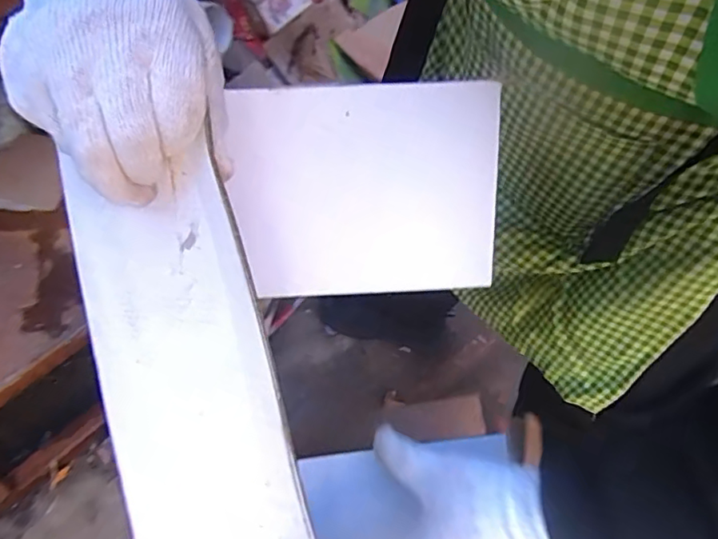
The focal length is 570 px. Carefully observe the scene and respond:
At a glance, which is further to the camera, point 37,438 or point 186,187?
point 37,438

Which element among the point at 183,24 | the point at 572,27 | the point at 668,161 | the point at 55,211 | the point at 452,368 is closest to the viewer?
the point at 183,24

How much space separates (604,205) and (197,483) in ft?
1.228

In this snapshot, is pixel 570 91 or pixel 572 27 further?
pixel 570 91

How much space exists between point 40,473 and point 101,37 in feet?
3.157

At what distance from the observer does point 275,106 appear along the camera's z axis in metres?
0.345

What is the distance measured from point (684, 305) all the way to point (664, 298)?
0.056ft

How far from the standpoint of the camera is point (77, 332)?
2.678 ft

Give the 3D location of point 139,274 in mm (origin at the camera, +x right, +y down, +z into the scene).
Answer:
(-126, 3, 326)

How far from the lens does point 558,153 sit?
1.507 feet

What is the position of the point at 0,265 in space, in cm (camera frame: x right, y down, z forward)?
(-54.7, -0.5, 86.8)

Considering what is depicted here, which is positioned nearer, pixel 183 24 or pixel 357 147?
pixel 183 24

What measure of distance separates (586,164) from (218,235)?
1.008ft

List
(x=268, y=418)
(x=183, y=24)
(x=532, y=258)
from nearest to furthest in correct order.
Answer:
(x=183, y=24) → (x=268, y=418) → (x=532, y=258)

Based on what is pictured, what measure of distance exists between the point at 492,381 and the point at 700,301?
70.4cm

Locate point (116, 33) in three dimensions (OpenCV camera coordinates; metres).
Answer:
(-0.098, -0.095, 0.230)

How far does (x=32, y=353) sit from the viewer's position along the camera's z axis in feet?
2.572

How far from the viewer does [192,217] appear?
28.7cm

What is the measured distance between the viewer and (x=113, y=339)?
34.9 cm

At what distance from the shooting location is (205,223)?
0.933 ft

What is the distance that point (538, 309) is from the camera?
615mm

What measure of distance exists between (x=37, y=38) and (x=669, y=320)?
50.6 centimetres

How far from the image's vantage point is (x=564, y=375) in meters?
0.607
